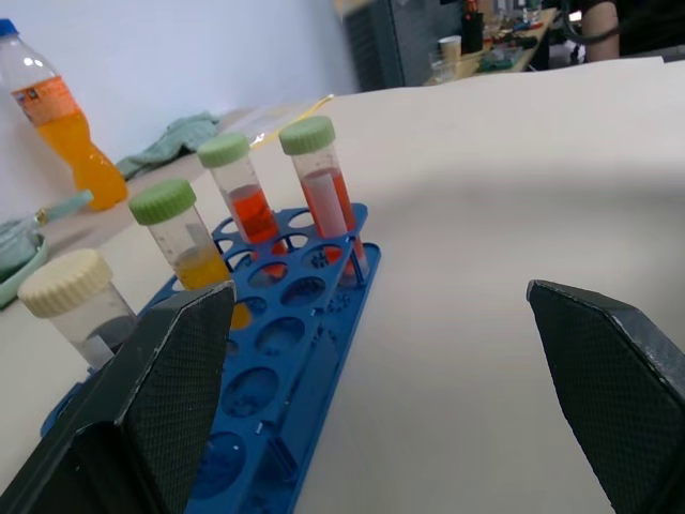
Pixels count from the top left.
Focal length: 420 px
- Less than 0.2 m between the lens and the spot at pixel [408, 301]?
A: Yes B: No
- B
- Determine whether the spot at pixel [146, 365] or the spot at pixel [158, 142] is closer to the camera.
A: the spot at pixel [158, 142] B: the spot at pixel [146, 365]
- B
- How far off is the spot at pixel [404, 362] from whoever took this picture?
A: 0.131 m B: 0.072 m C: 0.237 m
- C
